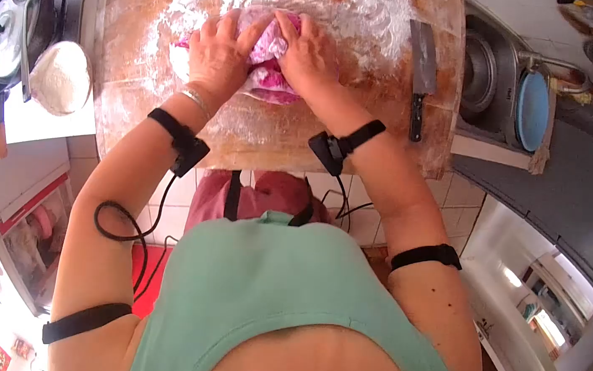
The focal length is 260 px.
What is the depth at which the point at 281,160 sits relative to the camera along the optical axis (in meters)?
0.531

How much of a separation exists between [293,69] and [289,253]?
0.898ft

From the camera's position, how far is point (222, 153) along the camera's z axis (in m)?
0.495

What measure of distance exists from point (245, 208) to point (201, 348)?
1.067 ft

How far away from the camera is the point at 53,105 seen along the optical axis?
0.337 metres

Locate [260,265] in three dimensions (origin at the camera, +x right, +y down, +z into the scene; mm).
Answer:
(-33, 77, 239)

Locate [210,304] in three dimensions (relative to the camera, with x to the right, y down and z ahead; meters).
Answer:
(-0.071, 0.102, 0.193)

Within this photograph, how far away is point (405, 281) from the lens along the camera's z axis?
270 mm

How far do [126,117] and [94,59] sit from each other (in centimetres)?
15.3

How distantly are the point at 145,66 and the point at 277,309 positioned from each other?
469 mm

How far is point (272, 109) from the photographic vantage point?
1.581 ft

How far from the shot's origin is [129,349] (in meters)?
0.139

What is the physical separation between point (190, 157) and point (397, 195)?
31.1cm

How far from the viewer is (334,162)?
0.407 meters

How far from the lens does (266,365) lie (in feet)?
0.520

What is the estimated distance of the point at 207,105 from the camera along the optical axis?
34.1 cm

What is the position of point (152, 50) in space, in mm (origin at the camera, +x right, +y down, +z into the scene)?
(-260, -260, 382)
